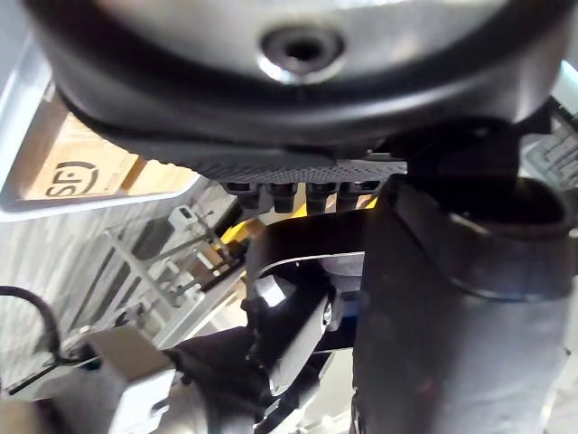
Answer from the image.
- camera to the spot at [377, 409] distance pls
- 0.083 m
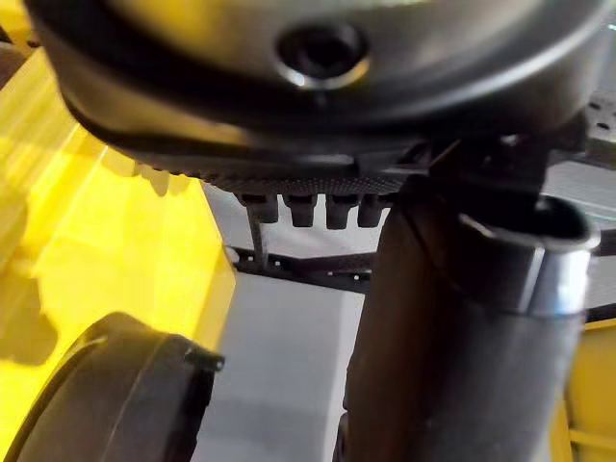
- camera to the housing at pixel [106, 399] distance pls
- 0.117 m
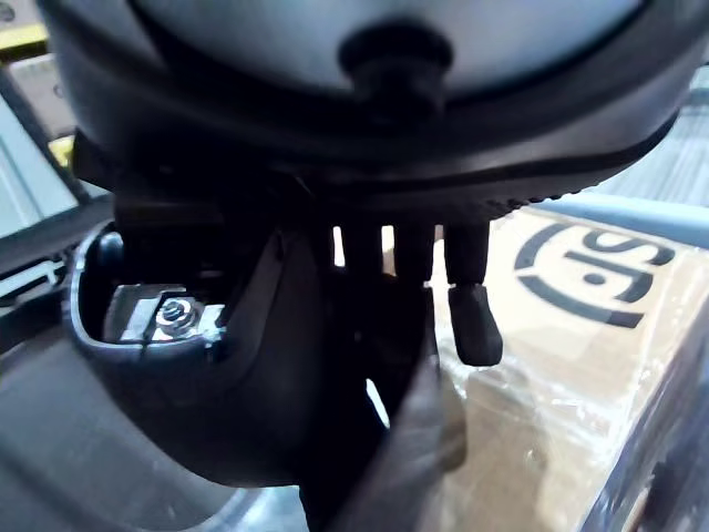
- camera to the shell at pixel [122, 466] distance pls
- 0.168 m
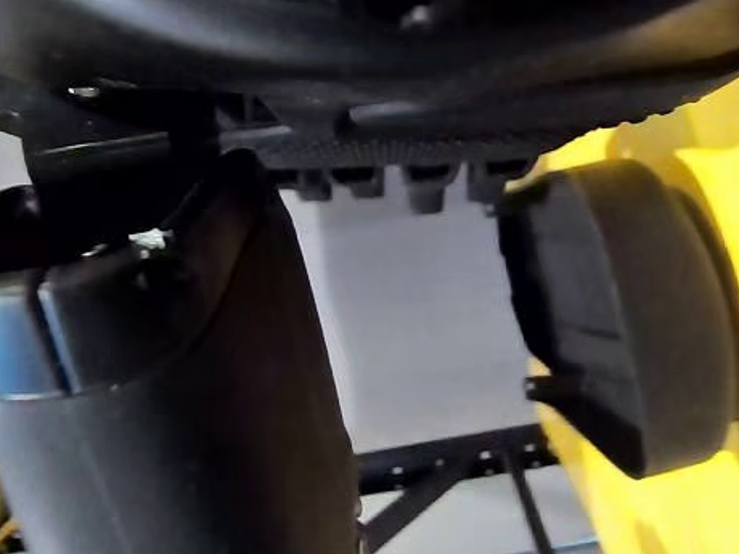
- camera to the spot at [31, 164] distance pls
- 0.066 m
